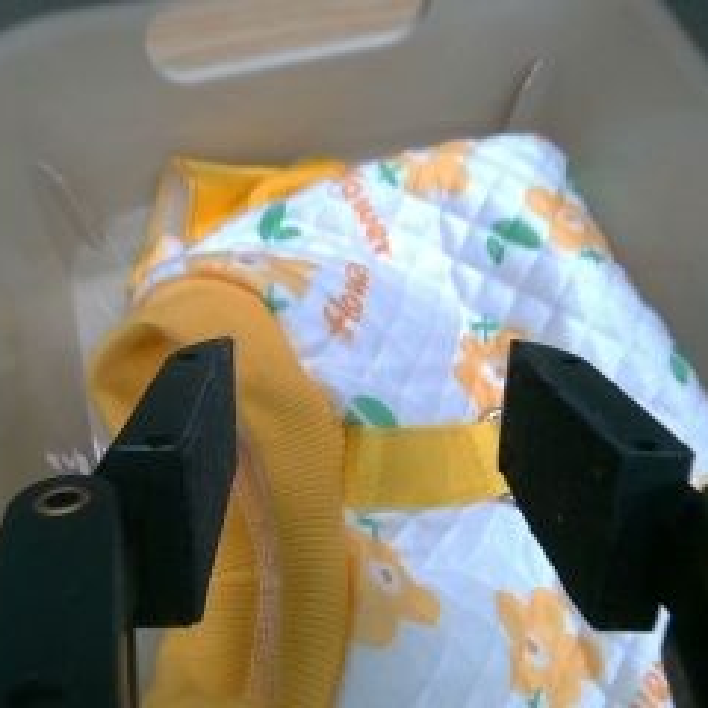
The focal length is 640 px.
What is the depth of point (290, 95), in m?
0.199
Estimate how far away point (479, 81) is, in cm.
21.2
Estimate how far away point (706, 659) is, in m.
0.063
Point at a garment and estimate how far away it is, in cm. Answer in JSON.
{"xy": [423, 296], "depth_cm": 17.6}
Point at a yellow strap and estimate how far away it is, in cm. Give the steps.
Pixel: (423, 461)
Edge pixels: (425, 427), (426, 507)
Apparent size = sqrt((426 - 425)**2 + (507 - 427)**2) = 80 px
True size ~ 1.9 cm
Distance = focal length * true size / apparent size = 640 * 1.9 / 80 = 15.2 cm
